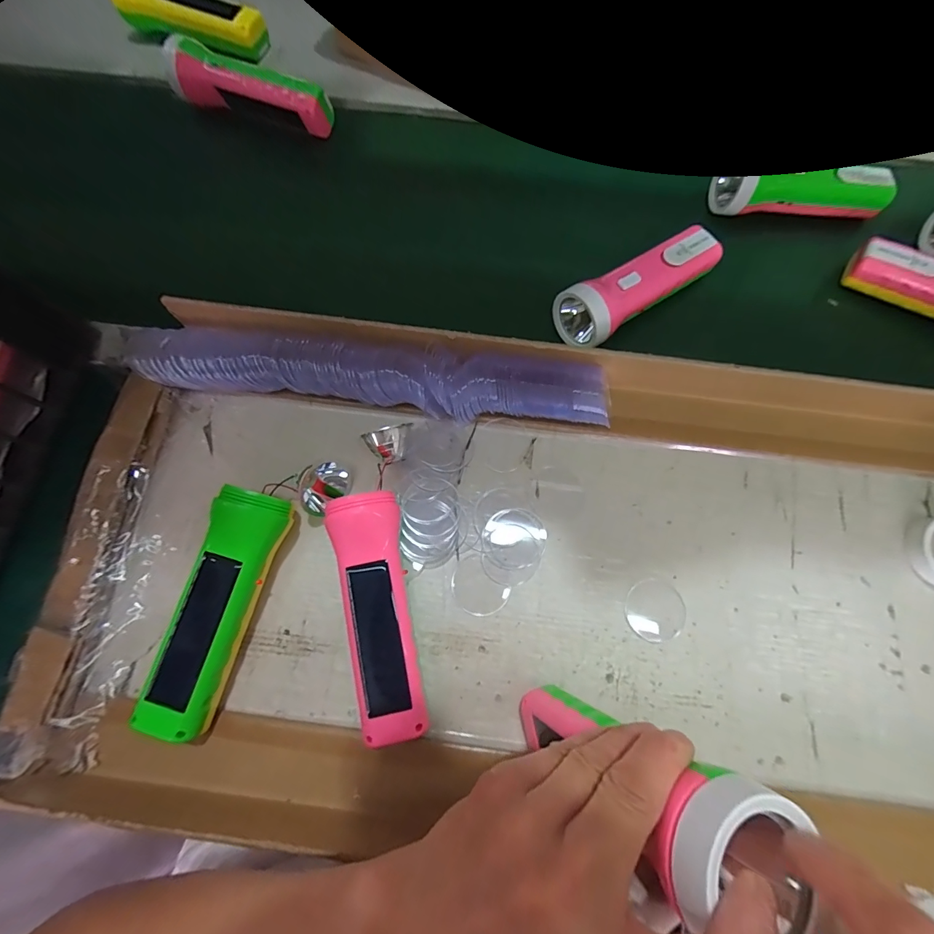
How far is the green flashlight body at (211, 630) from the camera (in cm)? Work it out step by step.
Edge pixels: (260, 493), (166, 741)
Physical span ≈ 17.9 cm
Span in the image = √((260 - 166)² + (741 - 493)²) = 265 px
Focal length ≈ 420 px
Distance = focal length × physical span / span in the image = 420 × 17.9 / 265 = 28.4 cm
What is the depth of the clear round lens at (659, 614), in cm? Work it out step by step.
Edge pixels: (655, 577), (655, 643)
Physical span ≈ 4.8 cm
Span in the image = 643 - 577 = 66 px
Distance = focal length × physical span / span in the image = 420 × 4.8 / 66 = 30.5 cm
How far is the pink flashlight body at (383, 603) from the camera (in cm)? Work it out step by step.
Edge pixels: (358, 493), (402, 741)
Physical span ≈ 17.0 cm
Span in the image = √((402 - 358)² + (741 - 493)²) = 252 px
Distance = focal length × physical span / span in the image = 420 × 17.0 / 252 = 28.3 cm
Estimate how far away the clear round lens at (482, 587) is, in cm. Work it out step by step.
Edge pixels: (457, 562), (500, 610)
Physical span ≈ 4.7 cm
Span in the image = √((500 - 457)² + (610 - 562)²) = 64 px
Distance = focal length × physical span / span in the image = 420 × 4.7 / 64 = 30.8 cm
